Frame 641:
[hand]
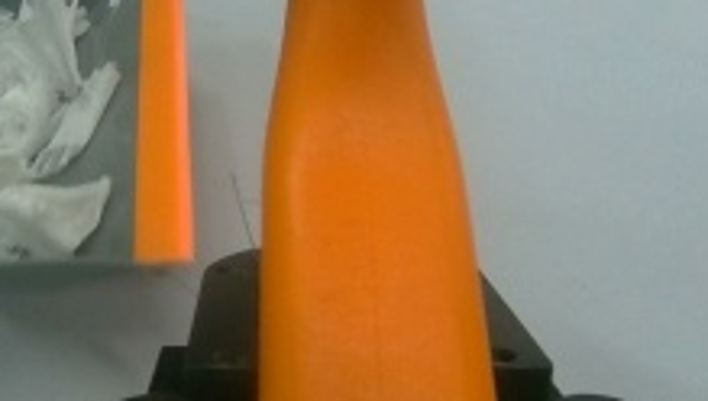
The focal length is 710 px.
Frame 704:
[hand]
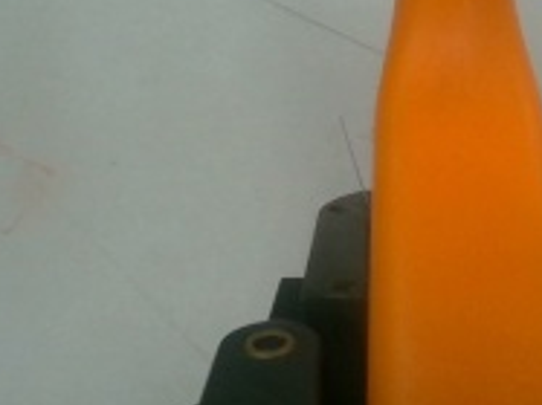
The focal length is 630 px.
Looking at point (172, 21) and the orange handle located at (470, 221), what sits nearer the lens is the orange handle located at (470, 221).
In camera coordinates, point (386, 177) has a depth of 8.0 centimeters.
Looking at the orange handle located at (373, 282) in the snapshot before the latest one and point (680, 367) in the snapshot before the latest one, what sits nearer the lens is the orange handle located at (373, 282) in the snapshot before the latest one.
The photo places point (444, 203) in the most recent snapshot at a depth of 7.5 centimeters.
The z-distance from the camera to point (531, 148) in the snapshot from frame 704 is 7.7 centimeters.
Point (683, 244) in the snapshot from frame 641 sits 24.8 centimeters from the camera.
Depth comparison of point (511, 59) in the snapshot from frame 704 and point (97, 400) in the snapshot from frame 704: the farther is point (97, 400) in the snapshot from frame 704.
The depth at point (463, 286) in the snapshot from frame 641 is 7.8 centimeters.
